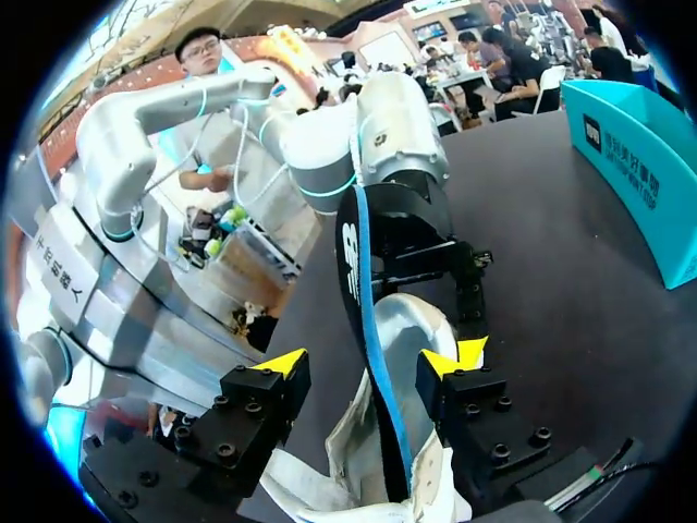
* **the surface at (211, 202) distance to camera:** 190.1 centimeters
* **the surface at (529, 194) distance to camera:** 28.1 centimeters
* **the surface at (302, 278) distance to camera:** 49.4 centimeters
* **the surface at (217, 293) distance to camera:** 204.4 centimeters
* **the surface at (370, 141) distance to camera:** 21.9 centimeters
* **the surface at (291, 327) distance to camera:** 40.5 centimeters
